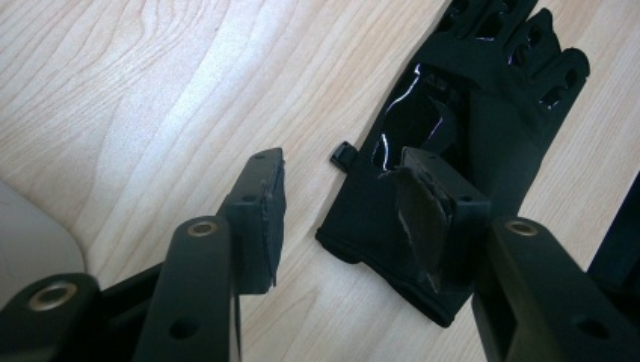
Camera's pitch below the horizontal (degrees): 77 degrees
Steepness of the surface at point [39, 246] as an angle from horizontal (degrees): 84 degrees
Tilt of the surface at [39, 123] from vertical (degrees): 90 degrees
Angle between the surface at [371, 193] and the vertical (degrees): 74 degrees
